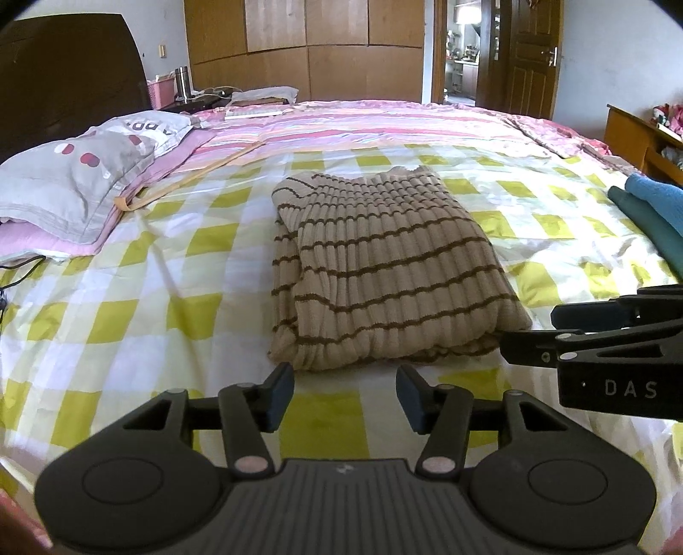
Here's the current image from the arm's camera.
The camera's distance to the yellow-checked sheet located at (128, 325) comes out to 26 centimetres.
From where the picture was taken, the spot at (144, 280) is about 30 centimetres away.
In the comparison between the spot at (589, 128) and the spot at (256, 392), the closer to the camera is the spot at (256, 392).
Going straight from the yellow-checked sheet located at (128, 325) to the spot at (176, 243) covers 12 centimetres.
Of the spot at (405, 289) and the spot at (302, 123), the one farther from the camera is the spot at (302, 123).
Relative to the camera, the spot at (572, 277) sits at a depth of 29 centimetres.
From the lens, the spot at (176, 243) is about 34 centimetres away.
